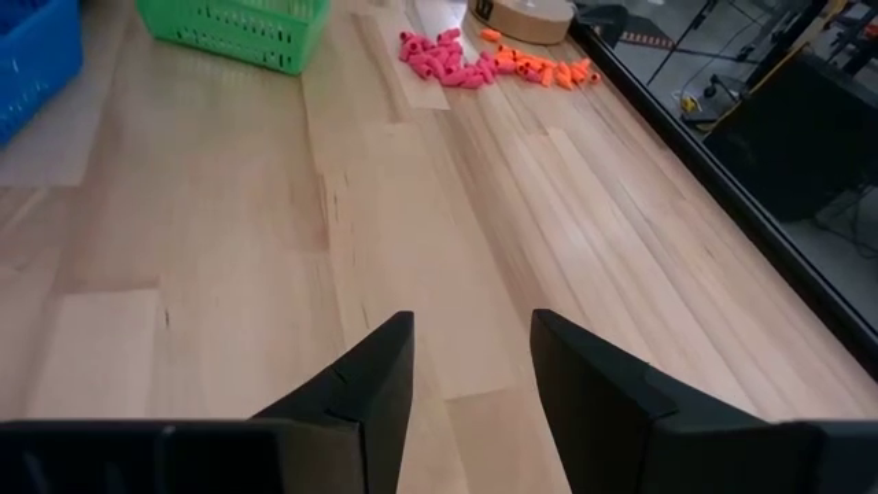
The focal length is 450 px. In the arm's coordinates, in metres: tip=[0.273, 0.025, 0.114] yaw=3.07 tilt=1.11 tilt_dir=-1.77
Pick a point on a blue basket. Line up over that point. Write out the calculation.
Blue basket: at (41, 43)
Where the gripper would land: (388, 474)
Gap right in the picture ≈ -0.239 m
Gap up in the picture ≈ 0.215 m
Picture right, in the arm's axes = (cos(yaw), sin(yaw)) = (cos(3.07), sin(3.07)) = (-0.997, 0.072)
Picture up, in the arm's axes = (-sin(yaw), cos(yaw)) = (-0.072, -0.997)
Move = gap right × picture right + gap up × picture up = -0.239 × (-0.997, 0.072) + 0.215 × (-0.072, -0.997) = (0.223, -0.232) m
Goal = tip + move = (0.273, 0.025) + (0.223, -0.232) = (0.496, -0.207) m
Length of the move = √(0.223² + (-0.232)²) = 0.322 m
Lined up before moving (within 0.02 m)? 0.322 ≥ 0.02, so no
